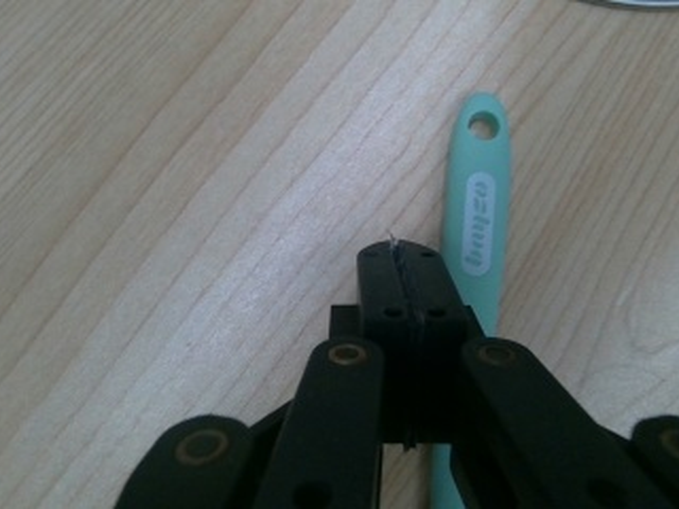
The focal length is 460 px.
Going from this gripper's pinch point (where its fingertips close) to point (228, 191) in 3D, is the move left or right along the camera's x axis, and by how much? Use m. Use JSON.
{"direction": "left", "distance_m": 0.040}

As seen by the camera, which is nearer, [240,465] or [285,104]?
[240,465]

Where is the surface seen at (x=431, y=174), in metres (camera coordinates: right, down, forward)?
(0.023, -0.020, 0.116)

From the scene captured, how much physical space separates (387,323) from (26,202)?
0.100m

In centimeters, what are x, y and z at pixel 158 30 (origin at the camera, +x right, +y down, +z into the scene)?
(-4.7, -5.8, 12.1)

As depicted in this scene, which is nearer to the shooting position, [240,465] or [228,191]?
[240,465]

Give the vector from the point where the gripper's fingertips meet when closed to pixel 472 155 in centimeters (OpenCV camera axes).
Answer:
(2.0, -3.1, -0.3)

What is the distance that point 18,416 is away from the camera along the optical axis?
0.374 ft

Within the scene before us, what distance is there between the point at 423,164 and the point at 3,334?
11.3cm

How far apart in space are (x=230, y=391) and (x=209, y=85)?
78 mm

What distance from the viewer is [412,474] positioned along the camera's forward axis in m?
0.101

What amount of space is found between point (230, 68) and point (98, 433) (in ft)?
0.319

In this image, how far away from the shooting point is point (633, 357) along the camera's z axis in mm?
111

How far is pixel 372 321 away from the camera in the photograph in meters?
0.076

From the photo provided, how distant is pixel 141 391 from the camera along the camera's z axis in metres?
0.114

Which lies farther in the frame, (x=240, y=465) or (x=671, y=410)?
(x=671, y=410)

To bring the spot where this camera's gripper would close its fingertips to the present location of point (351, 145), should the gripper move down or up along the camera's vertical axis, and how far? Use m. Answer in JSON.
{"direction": "up", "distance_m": 0.035}

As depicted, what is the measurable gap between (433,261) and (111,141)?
0.088 meters

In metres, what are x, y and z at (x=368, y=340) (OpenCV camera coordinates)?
(0.005, 0.014, 0.076)

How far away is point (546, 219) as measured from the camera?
4.49 inches

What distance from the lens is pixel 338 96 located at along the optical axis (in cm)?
11.8

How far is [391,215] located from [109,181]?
0.237 ft

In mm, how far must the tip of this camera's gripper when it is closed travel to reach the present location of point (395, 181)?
26

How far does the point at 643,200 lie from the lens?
0.114m

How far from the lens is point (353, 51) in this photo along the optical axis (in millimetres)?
119
